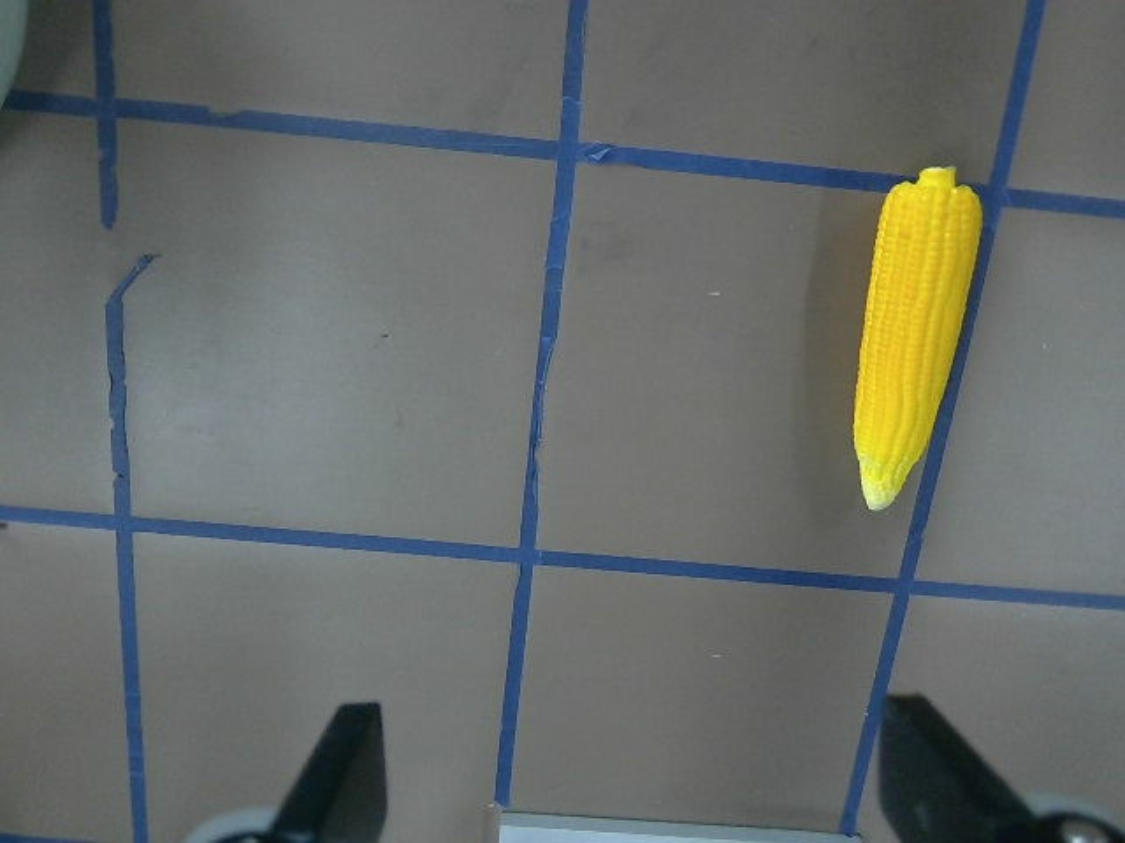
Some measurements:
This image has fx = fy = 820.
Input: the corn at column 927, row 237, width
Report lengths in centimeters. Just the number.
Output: 4.6
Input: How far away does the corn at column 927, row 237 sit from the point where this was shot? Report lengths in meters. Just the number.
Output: 0.405
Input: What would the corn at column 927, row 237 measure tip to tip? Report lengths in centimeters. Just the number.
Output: 18.6
